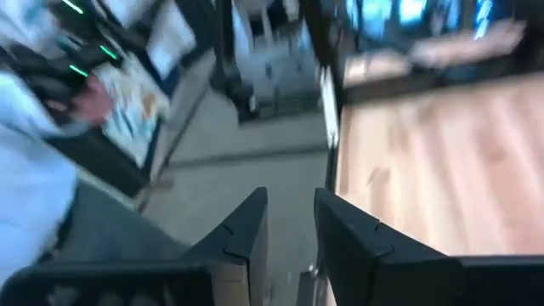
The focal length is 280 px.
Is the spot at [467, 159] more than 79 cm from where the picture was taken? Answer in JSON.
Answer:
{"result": false}
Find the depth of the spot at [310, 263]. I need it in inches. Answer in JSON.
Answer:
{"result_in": 17.3}
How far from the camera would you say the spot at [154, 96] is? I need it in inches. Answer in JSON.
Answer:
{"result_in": 108.8}
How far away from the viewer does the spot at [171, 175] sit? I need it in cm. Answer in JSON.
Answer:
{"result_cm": 220.7}
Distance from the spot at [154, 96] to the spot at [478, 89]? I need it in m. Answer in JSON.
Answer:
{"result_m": 2.762}
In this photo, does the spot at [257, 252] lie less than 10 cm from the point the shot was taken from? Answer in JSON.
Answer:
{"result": true}
